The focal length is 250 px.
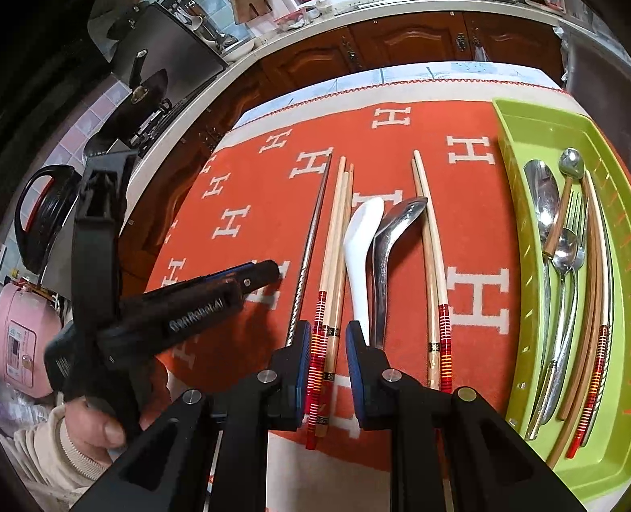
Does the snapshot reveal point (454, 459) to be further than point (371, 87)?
No

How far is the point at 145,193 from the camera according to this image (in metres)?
0.427

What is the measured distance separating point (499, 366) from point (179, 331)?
17.7 centimetres

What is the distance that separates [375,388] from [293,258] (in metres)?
0.154

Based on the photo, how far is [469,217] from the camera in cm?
16.1

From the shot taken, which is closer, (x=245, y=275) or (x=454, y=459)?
(x=454, y=459)

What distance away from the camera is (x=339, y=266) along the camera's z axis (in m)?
0.188

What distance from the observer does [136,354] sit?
8.3cm

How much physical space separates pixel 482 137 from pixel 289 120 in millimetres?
293

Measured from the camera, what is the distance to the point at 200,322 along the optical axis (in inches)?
4.19

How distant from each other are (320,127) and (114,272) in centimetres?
30.5

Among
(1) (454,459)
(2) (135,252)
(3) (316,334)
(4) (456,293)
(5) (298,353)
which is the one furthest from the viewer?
(2) (135,252)

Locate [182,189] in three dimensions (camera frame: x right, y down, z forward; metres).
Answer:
(-0.323, -0.165, 0.521)

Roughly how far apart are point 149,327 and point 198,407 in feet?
0.160

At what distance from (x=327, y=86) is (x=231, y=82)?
40.2 centimetres

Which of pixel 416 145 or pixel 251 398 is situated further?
pixel 416 145

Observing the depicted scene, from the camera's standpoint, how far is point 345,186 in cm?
22.5

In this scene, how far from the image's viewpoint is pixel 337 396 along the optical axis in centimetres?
14.4

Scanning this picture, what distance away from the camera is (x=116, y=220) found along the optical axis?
9.1 centimetres

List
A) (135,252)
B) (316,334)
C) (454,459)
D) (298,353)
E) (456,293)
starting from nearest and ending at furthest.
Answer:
1. (454,459)
2. (298,353)
3. (456,293)
4. (316,334)
5. (135,252)

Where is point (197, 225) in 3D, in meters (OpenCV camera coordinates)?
(-0.172, -0.046, 0.328)

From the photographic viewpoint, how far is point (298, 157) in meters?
0.291

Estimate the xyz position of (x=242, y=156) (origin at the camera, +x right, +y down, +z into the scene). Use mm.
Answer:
(-119, -162, 367)
